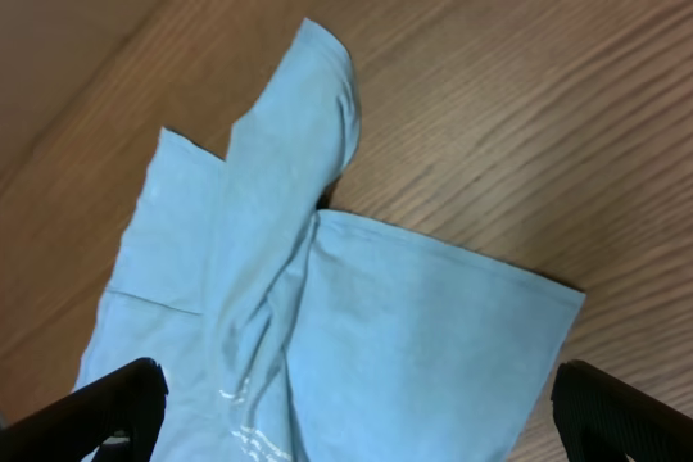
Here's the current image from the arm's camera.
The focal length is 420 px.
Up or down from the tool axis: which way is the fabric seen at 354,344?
Down
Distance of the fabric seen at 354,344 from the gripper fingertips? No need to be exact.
Around 24 cm
